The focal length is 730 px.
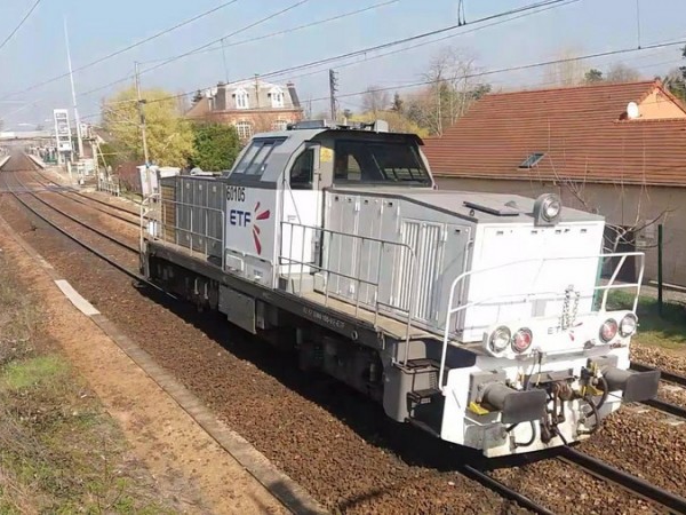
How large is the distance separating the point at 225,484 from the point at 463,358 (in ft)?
8.13

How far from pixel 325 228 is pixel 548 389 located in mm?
3684

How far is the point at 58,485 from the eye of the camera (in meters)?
6.20

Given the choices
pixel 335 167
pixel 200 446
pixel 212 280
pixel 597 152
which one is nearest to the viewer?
pixel 200 446

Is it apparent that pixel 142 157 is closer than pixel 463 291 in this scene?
No

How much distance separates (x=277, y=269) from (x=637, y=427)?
4657 mm

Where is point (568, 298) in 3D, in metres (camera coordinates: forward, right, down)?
(6.66, 2.10, 0.38)

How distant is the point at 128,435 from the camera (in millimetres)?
7884

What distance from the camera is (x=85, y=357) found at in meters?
11.0

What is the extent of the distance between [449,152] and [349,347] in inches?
798

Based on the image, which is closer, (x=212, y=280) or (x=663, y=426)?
(x=663, y=426)

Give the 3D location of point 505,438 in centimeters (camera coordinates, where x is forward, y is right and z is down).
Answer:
(647, 147, 163)

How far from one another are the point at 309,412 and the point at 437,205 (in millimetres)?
2981

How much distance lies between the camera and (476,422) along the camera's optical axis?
6274 mm

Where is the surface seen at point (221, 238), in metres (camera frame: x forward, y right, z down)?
(11.59, -1.92, -0.30)

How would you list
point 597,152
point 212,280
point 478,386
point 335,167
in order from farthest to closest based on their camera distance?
point 597,152, point 212,280, point 335,167, point 478,386

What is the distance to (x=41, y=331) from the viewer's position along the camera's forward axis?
1257 cm

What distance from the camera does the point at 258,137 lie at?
34.8 feet

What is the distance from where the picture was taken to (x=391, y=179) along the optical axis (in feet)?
30.3

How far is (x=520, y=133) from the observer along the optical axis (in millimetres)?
25873

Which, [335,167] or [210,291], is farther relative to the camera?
[210,291]

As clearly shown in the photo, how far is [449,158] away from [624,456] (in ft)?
67.5

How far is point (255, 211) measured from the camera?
32.6 feet
